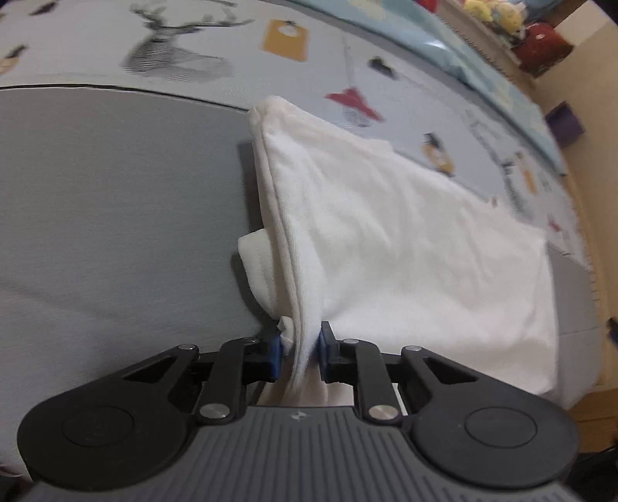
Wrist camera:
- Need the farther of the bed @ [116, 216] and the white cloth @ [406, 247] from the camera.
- the white cloth
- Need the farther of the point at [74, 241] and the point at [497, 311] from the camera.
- the point at [497, 311]
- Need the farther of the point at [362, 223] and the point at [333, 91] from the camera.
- the point at [333, 91]
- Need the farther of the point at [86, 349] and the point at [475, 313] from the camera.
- the point at [475, 313]
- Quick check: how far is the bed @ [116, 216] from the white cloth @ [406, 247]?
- 21.2cm
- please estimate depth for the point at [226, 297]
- 18.1cm
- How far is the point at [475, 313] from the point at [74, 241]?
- 32.5cm
